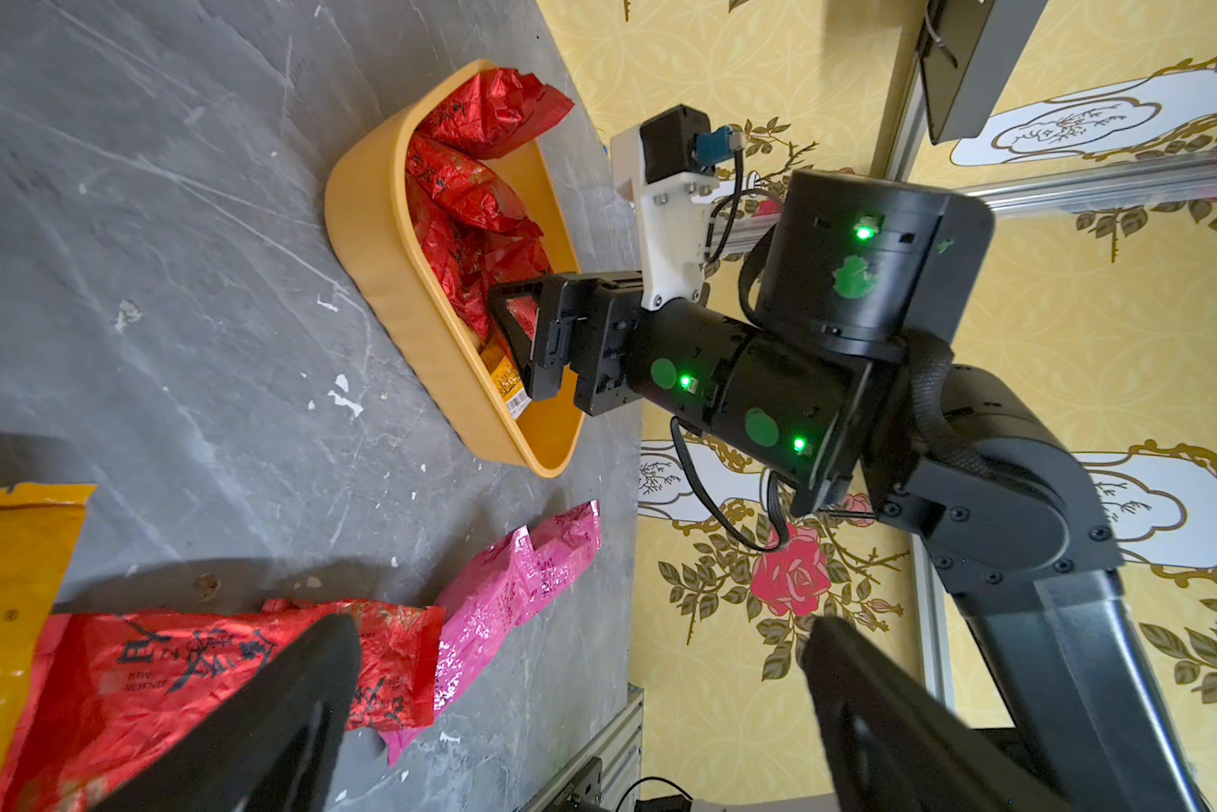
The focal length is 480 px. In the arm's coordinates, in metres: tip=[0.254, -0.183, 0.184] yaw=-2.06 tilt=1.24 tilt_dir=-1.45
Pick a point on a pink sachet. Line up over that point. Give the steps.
Pink sachet: at (521, 573)
Spot straight below the gripper: (93, 553)
Offset right in the picture ≈ 0.227 m
Offset up in the picture ≈ -0.061 m
Picture right, in the arm's axes = (cos(yaw), sin(yaw)) = (cos(-2.06), sin(-2.06)) = (-0.470, -0.883)
Picture up, in the arm's axes = (-sin(yaw), cos(yaw)) = (0.883, -0.470)
Move = offset right × picture right + offset up × picture up = 0.227 × (-0.470, -0.883) + (-0.061) × (0.883, -0.470) = (-0.161, -0.172) m
Target = tip + move = (0.254, -0.183) + (-0.161, -0.172) = (0.093, -0.355) m
Length of the move = √((-0.161)² + (-0.172)²) = 0.236 m
Lined up already (within 0.02 m)? 0.236 ≥ 0.02, so no
